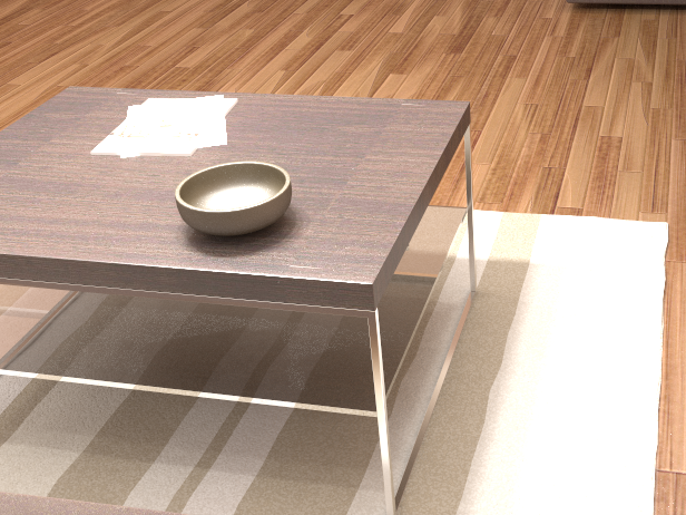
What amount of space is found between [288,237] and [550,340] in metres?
0.87

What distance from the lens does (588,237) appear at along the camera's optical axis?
286 centimetres

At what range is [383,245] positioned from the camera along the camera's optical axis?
1.81m

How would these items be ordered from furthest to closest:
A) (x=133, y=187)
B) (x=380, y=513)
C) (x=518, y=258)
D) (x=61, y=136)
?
(x=518, y=258), (x=61, y=136), (x=133, y=187), (x=380, y=513)

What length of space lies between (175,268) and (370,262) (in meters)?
0.35

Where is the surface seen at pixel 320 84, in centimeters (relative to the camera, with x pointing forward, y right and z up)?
(422, -10, 74)

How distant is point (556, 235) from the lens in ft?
9.48

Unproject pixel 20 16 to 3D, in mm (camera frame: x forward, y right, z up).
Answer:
(5552, -1768, 1330)

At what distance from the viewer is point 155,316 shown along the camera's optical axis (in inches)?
87.8

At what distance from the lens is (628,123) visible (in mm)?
3575

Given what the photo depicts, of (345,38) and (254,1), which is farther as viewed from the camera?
(254,1)

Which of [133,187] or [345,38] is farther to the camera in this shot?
[345,38]

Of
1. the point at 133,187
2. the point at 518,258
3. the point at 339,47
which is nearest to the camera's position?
the point at 133,187

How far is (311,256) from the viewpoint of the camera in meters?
1.81

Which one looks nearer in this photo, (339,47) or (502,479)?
(502,479)

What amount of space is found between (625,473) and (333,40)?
315 cm

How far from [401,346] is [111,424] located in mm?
742

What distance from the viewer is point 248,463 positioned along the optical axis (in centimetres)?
218

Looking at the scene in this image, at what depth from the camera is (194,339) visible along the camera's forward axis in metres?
2.13

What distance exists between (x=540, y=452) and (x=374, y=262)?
25.2 inches

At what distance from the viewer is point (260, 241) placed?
187 cm

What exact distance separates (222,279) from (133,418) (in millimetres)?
697

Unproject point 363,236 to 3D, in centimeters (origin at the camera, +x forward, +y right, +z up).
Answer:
(185, 4, 4)
